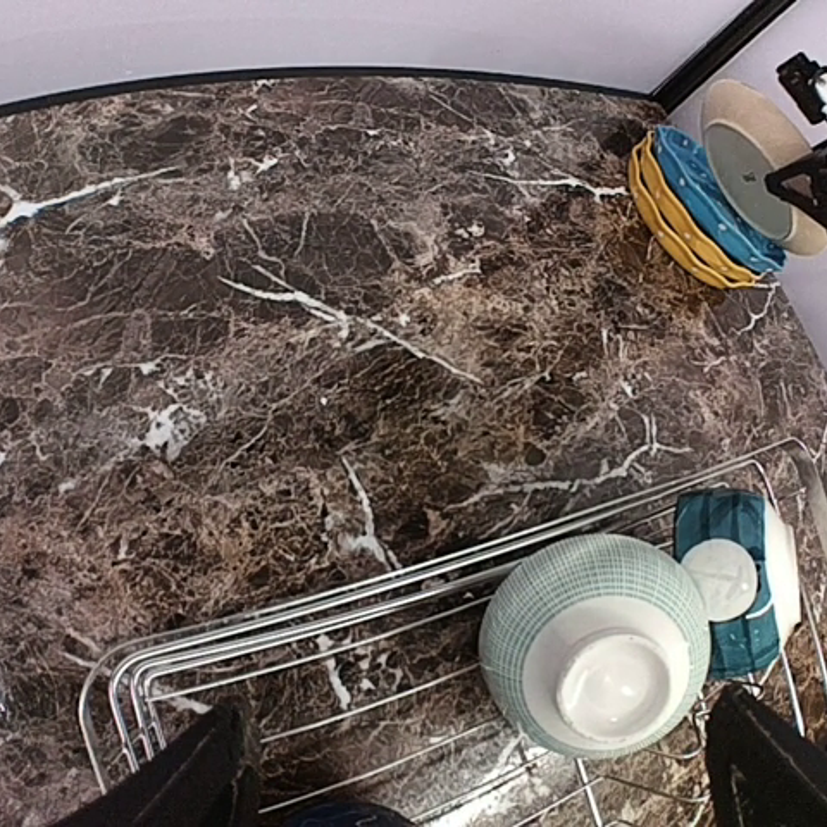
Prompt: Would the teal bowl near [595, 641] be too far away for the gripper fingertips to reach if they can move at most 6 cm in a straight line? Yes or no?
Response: yes

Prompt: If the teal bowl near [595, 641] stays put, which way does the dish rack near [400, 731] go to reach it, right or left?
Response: right

